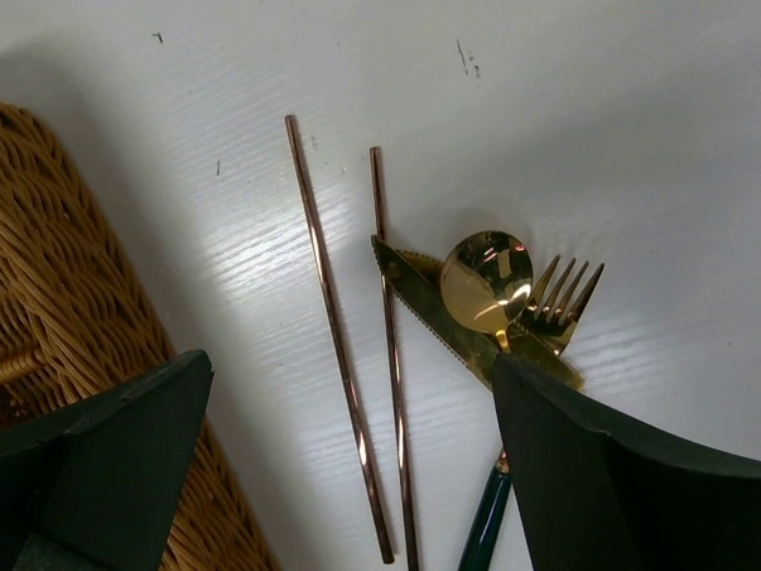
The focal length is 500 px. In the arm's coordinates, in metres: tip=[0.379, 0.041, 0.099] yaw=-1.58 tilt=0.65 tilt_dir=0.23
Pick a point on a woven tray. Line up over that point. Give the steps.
Woven tray: at (56, 321)
Spot straight below the gripper: (388, 299)
Error right in the picture ~ -0.116 m
Error up in the picture ~ 0.002 m
Picture right, in the arm's axes = (cos(yaw), sin(yaw)) = (cos(-1.58), sin(-1.58)) = (-0.009, -1.000)
Picture up, in the arm's axes = (-sin(yaw), cos(yaw)) = (1.000, -0.009)
Move = error right * picture right + error up * picture up = -0.116 * (-0.009, -1.000) + 0.002 * (1.000, -0.009) = (0.003, 0.116) m
Goal = tip + move = (0.379, 0.041) + (0.003, 0.116) = (0.382, 0.157) m
Length of the move = sqrt(0.003**2 + 0.116**2) = 0.116 m
Already lined up (within 0.02 m)? 0.116 >= 0.02, so no
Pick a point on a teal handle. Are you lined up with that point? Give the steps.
Teal handle: at (476, 558)
Spot straight below the gripper: (388, 299)
Error right in the picture ~ 0.047 m
Error up in the picture ~ -0.134 m
Picture right, in the arm's axes = (cos(yaw), sin(yaw)) = (cos(-1.58), sin(-1.58)) = (-0.009, -1.000)
Picture up, in the arm's axes = (-sin(yaw), cos(yaw)) = (1.000, -0.009)
Move = error right * picture right + error up * picture up = 0.047 * (-0.009, -1.000) + (-0.134) * (1.000, -0.009) = (-0.134, -0.046) m
Goal = tip + move = (0.379, 0.041) + (-0.134, -0.046) = (0.245, -0.005) m
Length of the move = sqrt((-0.134)**2 + (-0.046)**2) = 0.142 m
Lined up (within 0.02 m)? 0.142 >= 0.02, so no
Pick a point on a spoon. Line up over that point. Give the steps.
Spoon: at (487, 272)
Spot straight below the gripper: (388, 299)
Error right in the picture ~ 0.042 m
Error up in the picture ~ 0.020 m
Picture right, in the arm's axes = (cos(yaw), sin(yaw)) = (cos(-1.58), sin(-1.58)) = (-0.009, -1.000)
Picture up, in the arm's axes = (-sin(yaw), cos(yaw)) = (1.000, -0.009)
Move = error right * picture right + error up * picture up = 0.042 * (-0.009, -1.000) + 0.020 * (1.000, -0.009) = (0.020, -0.042) m
Goal = tip + move = (0.379, 0.041) + (0.020, -0.042) = (0.399, -0.001) m
Length of the move = sqrt(0.020**2 + (-0.042)**2) = 0.047 m
Already lined up (within 0.02 m)? 0.047 >= 0.02, so no
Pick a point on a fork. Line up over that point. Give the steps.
Fork: at (552, 321)
Spot straight below the gripper: (388, 299)
Error right in the picture ~ 0.073 m
Error up in the picture ~ -0.006 m
Picture right, in the arm's axes = (cos(yaw), sin(yaw)) = (cos(-1.58), sin(-1.58)) = (-0.009, -1.000)
Picture up, in the arm's axes = (-sin(yaw), cos(yaw)) = (1.000, -0.009)
Move = error right * picture right + error up * picture up = 0.073 * (-0.009, -1.000) + (-0.006) * (1.000, -0.009) = (-0.007, -0.073) m
Goal = tip + move = (0.379, 0.041) + (-0.007, -0.073) = (0.372, -0.032) m
Length of the move = sqrt((-0.007)**2 + (-0.073)**2) = 0.073 m
Already lined up (within 0.02 m)? 0.073 >= 0.02, so no
